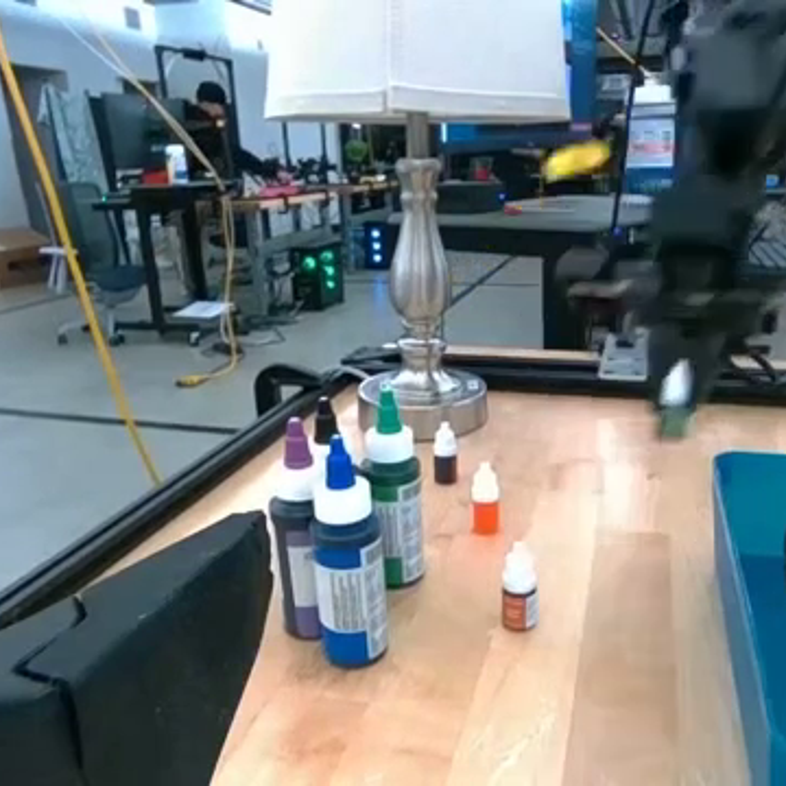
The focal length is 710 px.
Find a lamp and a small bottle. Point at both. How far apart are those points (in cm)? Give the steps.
Lamp: pixel (376, 62), depth ≈ 47.1 cm
Small bottle: pixel (518, 577), depth ≈ 38.3 cm
Offset in the image plane ≈ 33.4 cm
Depth offset = 47.1 − 38.3 = 8.8 cm
Total distance = √(offset in the image plane² + depth offset²) = √(33.4² + 8.8²) = 34.5 cm
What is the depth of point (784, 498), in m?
0.422
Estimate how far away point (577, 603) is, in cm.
40.0
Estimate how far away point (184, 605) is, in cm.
7.9
